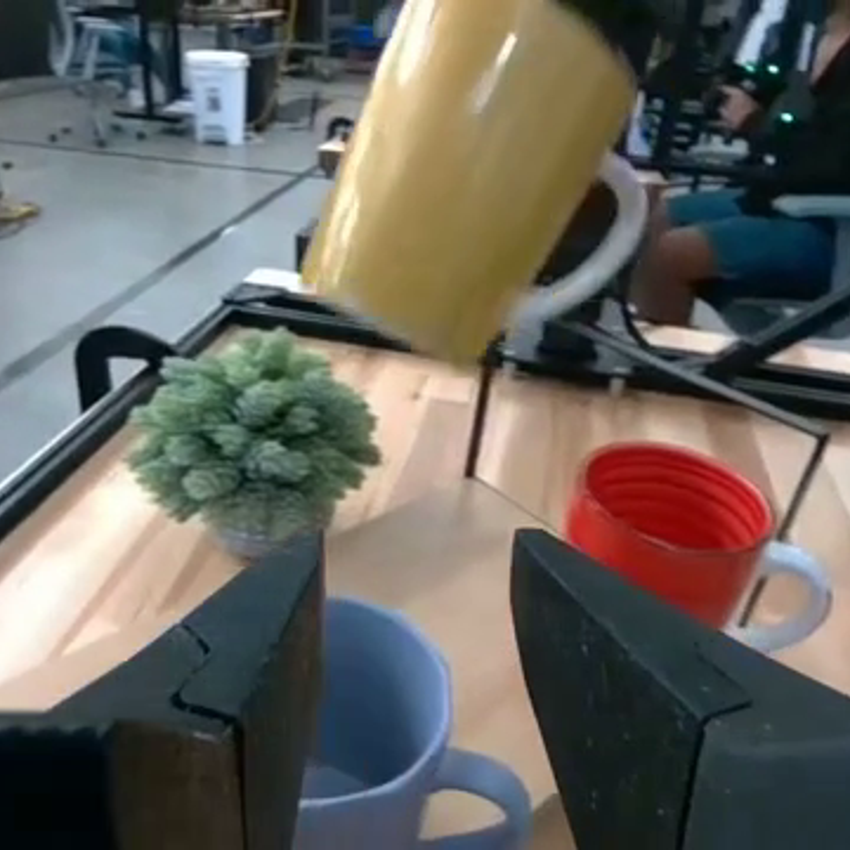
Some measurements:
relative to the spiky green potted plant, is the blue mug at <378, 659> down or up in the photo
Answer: down
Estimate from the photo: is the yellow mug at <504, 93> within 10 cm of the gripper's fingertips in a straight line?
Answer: no
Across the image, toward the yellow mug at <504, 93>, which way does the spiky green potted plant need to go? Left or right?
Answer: right
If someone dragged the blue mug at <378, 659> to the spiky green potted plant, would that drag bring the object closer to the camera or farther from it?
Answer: farther
